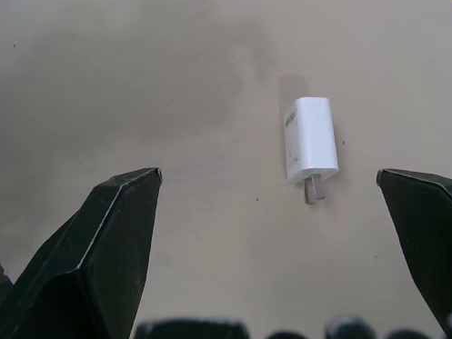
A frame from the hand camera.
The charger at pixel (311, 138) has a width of 3.3 centimeters.
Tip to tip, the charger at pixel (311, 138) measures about 6.6 centimeters.
